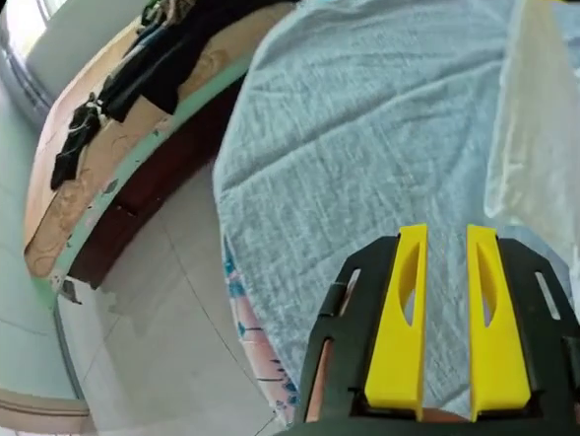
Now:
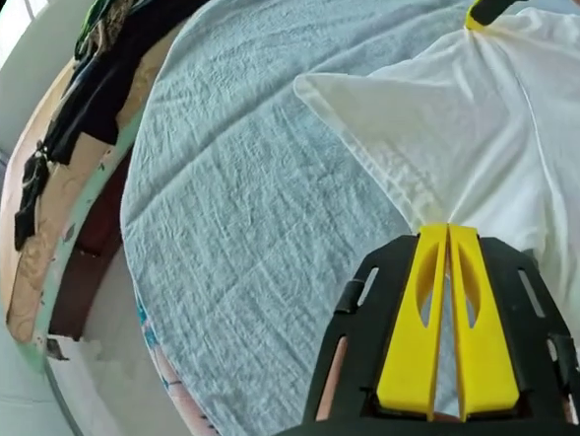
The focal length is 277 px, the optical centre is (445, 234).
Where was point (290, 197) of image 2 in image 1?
[383, 196]
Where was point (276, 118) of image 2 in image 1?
[374, 131]
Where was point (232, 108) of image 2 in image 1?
[334, 113]
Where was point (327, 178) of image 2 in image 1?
[415, 187]
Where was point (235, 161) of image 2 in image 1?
[337, 158]
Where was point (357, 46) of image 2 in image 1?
[441, 82]
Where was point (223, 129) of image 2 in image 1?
[325, 130]
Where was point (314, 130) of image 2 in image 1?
[406, 147]
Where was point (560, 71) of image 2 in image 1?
out of view
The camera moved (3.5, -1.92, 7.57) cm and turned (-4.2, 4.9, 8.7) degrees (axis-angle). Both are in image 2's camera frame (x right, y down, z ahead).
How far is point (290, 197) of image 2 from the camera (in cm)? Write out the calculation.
Match in image 1: (383, 196)
Lens distortion: too large to triangulate
Estimated depth ≈ 22.4 cm
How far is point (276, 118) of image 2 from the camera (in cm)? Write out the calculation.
Match in image 1: (374, 131)
Lens distortion: too large to triangulate
Estimated depth ≈ 24.5 cm
